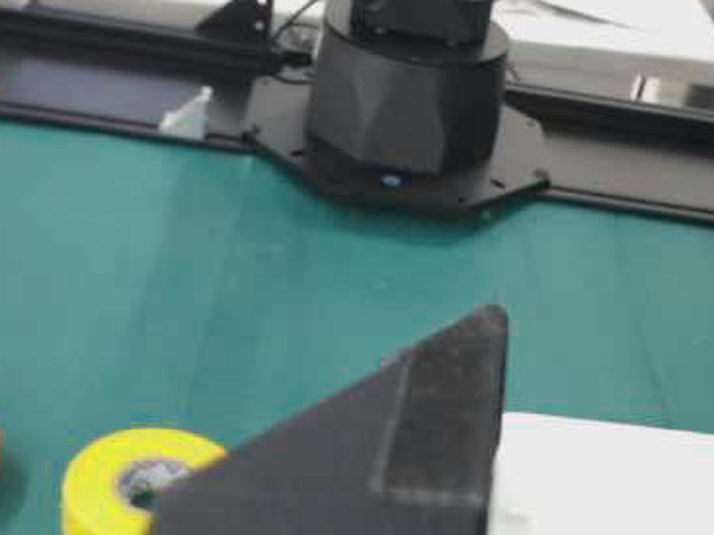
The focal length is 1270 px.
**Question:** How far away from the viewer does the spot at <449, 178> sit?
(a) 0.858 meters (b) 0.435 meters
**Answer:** a

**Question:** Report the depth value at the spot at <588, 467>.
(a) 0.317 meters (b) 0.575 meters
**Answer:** b

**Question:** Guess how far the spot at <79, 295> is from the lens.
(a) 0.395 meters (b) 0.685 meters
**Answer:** b

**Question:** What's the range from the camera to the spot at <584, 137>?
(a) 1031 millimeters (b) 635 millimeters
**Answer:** a

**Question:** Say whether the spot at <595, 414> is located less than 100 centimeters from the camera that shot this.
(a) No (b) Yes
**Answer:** b

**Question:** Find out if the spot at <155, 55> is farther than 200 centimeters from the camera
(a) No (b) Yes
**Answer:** a

